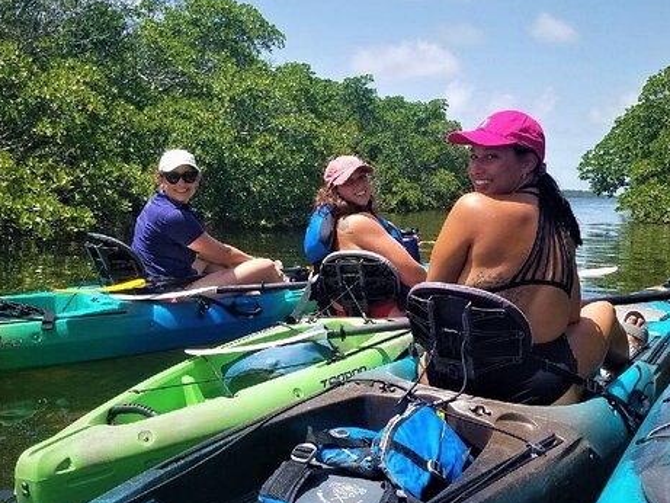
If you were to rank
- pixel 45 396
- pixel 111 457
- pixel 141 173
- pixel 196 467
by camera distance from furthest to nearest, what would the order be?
pixel 141 173 > pixel 45 396 > pixel 111 457 > pixel 196 467

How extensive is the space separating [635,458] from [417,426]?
98 cm

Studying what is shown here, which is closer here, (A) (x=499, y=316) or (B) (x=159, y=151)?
(A) (x=499, y=316)

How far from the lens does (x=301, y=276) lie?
8.44 meters

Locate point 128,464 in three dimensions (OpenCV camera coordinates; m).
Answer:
(-1.04, 1.08, 3.80)

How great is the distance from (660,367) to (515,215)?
2.37 meters

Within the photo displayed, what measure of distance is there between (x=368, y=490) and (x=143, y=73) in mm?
21915

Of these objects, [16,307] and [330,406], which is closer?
[330,406]

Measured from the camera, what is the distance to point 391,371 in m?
3.95

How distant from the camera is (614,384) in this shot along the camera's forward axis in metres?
3.90

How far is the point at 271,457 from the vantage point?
334 centimetres

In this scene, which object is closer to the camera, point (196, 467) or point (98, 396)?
point (196, 467)

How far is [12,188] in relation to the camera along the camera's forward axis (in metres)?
13.9

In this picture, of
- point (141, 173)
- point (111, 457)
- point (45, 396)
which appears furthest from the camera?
point (141, 173)

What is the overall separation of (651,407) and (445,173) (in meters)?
44.4

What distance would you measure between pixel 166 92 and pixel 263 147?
14.3ft

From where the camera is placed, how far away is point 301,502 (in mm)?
2734

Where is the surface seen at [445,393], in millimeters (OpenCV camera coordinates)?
(500, 641, 3345)

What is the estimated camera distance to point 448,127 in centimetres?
5263

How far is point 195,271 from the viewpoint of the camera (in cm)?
745

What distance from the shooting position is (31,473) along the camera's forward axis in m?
3.54

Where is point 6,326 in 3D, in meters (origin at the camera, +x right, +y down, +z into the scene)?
(-2.72, 0.62, 6.31)

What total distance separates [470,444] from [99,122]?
15.0 meters
